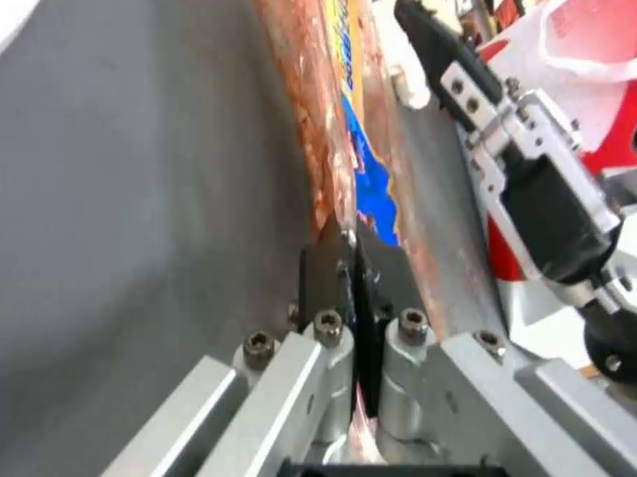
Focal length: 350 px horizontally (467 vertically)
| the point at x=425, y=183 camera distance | 30 cm. |
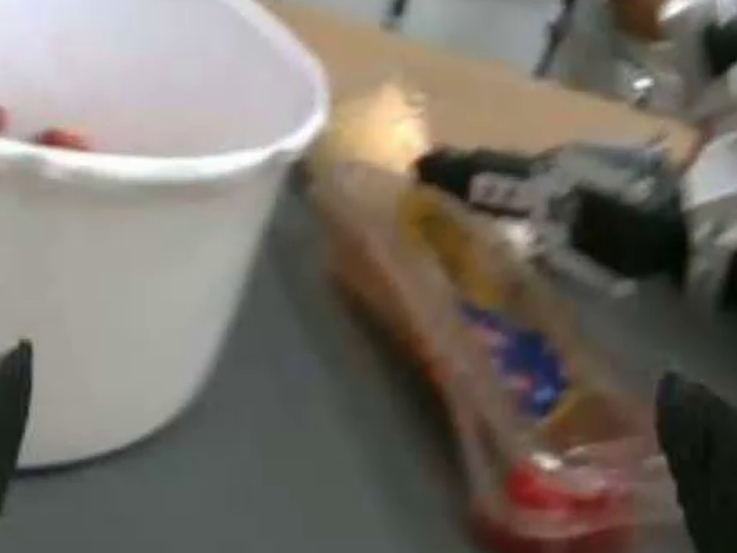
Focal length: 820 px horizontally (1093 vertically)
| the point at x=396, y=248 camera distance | 38 cm. |
